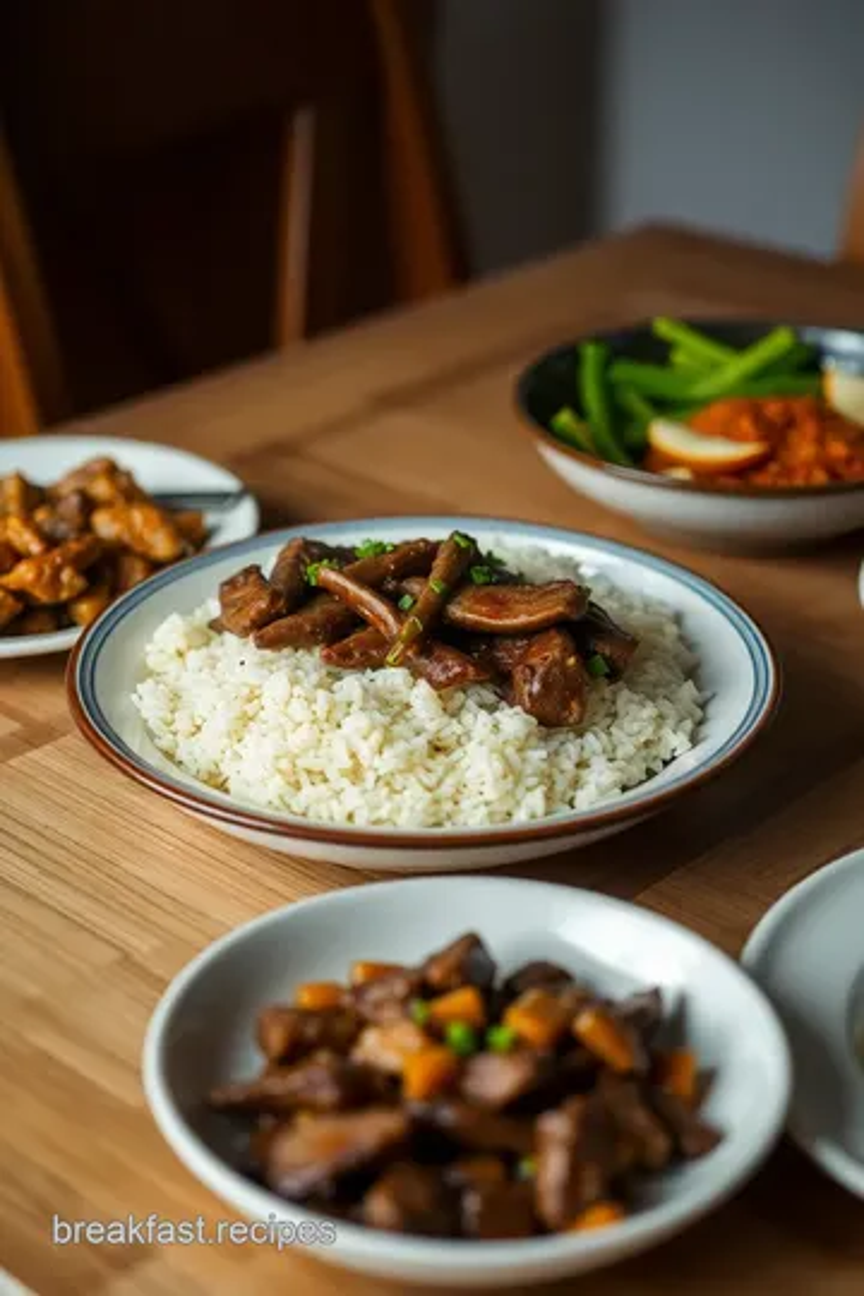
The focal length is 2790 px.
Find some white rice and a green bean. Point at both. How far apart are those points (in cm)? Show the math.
White rice: pixel (414, 728), depth ≈ 100.2 cm
Green bean: pixel (598, 402), depth ≈ 134.6 cm
Difference across the image ≈ 17.1 cm
Depth difference = 134.6 − 100.2 = 34.4 cm
Straight-line distance = √(difference across the image² + depth difference²) = √(17.1² + 34.4²) = 38.4 cm
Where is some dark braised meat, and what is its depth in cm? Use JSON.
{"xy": [464, 1100], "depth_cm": 81.5}
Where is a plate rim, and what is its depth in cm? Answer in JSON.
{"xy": [428, 836], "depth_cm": 94.6}
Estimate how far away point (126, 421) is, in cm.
142.2
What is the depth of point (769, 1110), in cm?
83.0
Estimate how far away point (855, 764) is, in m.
1.074
